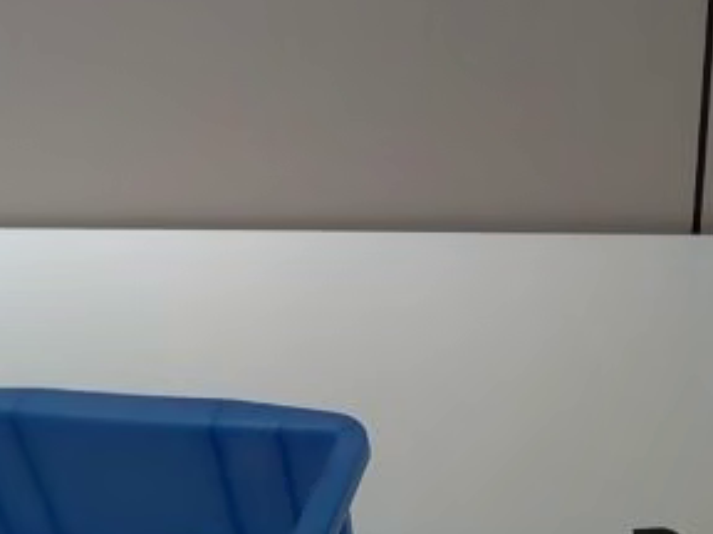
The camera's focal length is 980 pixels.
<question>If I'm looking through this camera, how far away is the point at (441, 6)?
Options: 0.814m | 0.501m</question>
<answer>0.501m</answer>
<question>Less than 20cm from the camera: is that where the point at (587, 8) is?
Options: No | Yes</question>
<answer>No</answer>
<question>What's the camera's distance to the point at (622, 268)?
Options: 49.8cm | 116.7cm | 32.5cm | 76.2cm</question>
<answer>49.8cm</answer>
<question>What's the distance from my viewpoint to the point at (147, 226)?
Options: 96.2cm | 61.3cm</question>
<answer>61.3cm</answer>
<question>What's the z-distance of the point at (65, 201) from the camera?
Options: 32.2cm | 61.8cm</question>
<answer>61.8cm</answer>
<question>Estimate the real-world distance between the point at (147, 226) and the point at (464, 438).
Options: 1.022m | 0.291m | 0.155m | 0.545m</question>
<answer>0.291m</answer>
